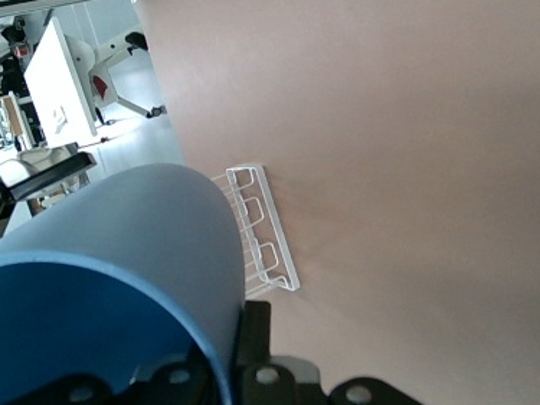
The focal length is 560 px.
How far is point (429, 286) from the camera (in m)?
0.674
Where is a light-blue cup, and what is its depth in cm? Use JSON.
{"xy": [124, 274], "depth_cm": 11.3}
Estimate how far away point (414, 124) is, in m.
0.611
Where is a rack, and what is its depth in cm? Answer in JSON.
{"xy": [242, 183], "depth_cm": 105.5}
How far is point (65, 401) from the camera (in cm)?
10.6
